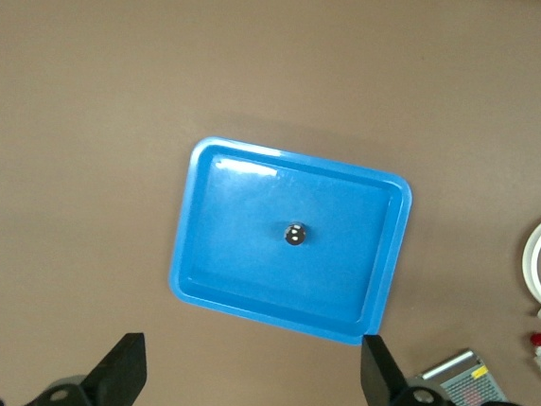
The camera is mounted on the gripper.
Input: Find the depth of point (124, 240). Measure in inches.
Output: Approximately 24.2in.
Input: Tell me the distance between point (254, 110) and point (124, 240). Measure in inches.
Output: Around 12.0in, point to point.
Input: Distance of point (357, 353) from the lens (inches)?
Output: About 22.8in from the camera.
